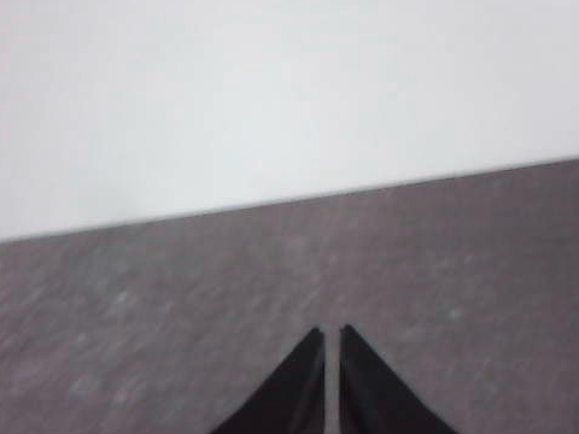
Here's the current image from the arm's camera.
Q: How far away from the viewer does the surface at (194, 91) sit?
A: around 77.0 centimeters
Q: How far away from the viewer does the surface at (572, 257) sit?
A: around 52.2 centimeters
Q: How far away from the viewer does the surface at (466, 46) sit?
A: around 64.7 centimeters
Q: How far away from the viewer does the surface at (36, 57) sit?
A: around 80.4 centimeters
Q: How far away from the viewer does the surface at (543, 330) sit?
A: around 45.3 centimeters
Q: How far away from the viewer does the surface at (370, 263) sit?
A: around 61.4 centimeters
Q: At what distance from the camera does the surface at (525, 297) appear?
A: around 49.3 centimeters
Q: how far is it the surface at (525, 297) to the surface at (194, 91)
A: around 51.2 centimeters
